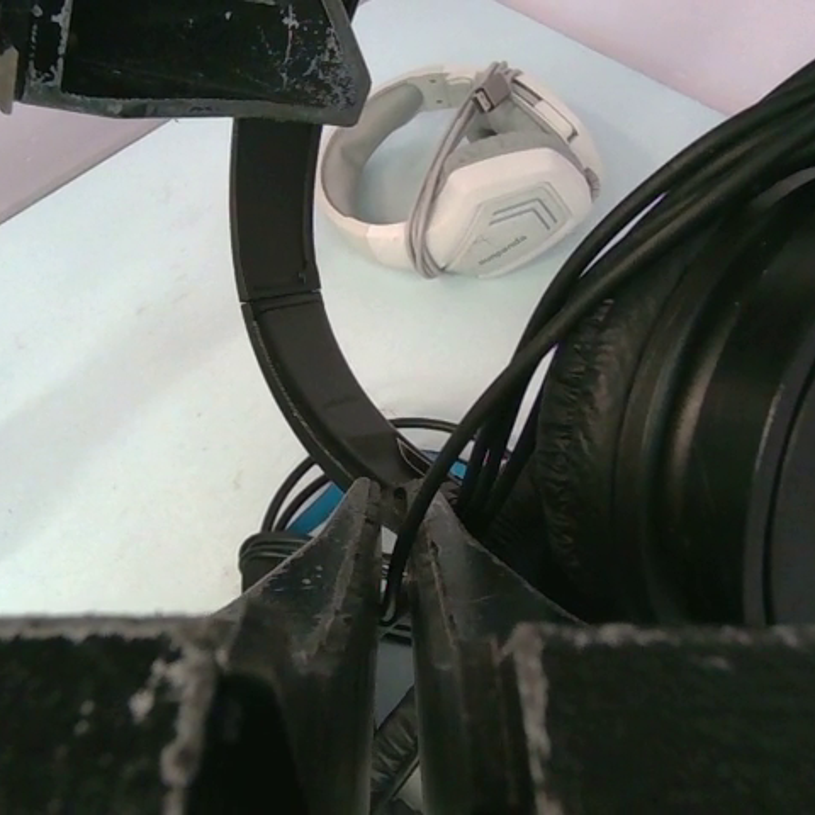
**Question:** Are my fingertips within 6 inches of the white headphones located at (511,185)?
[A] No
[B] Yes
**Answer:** A

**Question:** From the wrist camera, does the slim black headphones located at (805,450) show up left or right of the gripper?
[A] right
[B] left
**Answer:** A

